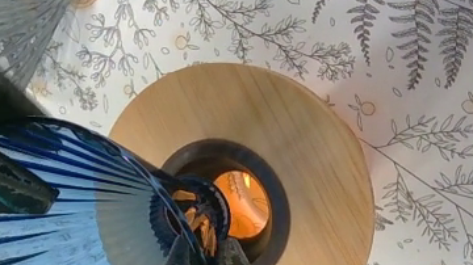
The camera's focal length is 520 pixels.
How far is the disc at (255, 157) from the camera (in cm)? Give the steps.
True size ≈ 10.5 cm
Opposite edges: (170, 73), (365, 264)
Size in the image = sqrt((365 - 170)^2 + (264 - 73)^2) = 273 px
Distance from the camera = focal length * true size / size in the image = 520 * 10.5 / 273 = 20.0 cm
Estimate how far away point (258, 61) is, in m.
0.336
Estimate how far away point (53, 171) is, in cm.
15.3
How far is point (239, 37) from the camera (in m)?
0.339
